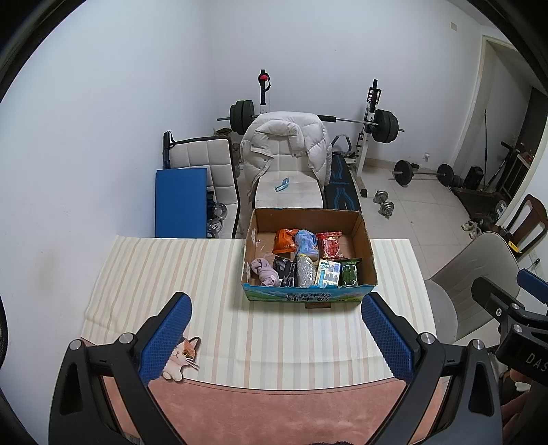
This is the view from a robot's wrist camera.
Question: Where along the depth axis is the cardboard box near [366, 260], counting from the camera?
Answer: 535 mm.

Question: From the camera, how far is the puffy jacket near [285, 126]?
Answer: 1179 mm.

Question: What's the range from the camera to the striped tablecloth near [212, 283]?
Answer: 585 mm.

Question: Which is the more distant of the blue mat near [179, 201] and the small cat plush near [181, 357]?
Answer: The blue mat.

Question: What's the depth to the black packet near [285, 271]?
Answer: 570 mm.

